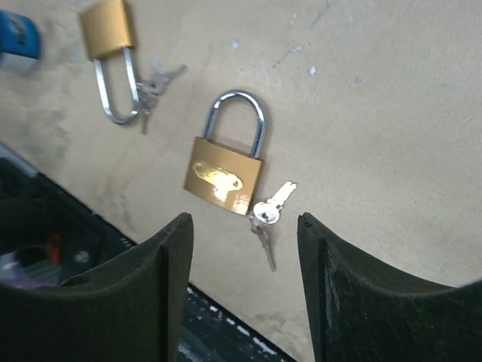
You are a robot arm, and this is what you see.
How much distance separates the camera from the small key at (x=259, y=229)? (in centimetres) 29.1 cm or so.
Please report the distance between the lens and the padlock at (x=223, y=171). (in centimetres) Looks like 28.0 cm.
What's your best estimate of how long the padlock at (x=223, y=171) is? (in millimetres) 99 mm, roughly.
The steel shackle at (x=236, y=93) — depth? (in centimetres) About 27.3 cm.
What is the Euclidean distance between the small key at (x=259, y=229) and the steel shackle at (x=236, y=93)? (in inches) My estimate is 4.7 in.
